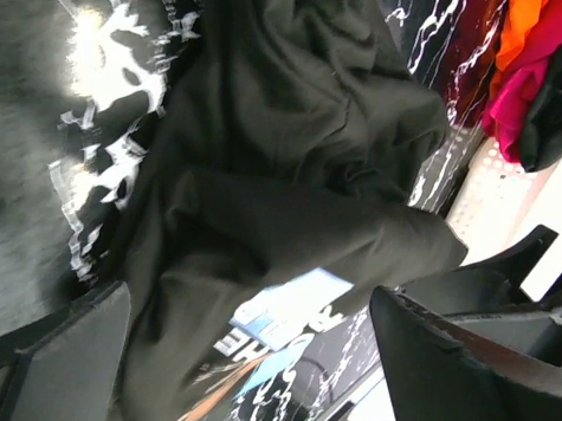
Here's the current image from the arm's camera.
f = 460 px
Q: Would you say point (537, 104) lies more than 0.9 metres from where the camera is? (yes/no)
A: no
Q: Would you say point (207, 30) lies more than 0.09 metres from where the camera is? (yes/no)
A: yes
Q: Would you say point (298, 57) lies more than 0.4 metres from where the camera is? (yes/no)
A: no
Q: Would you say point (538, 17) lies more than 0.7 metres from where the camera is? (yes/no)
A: no
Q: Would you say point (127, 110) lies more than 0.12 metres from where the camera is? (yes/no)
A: yes
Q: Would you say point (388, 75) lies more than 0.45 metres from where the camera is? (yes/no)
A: no
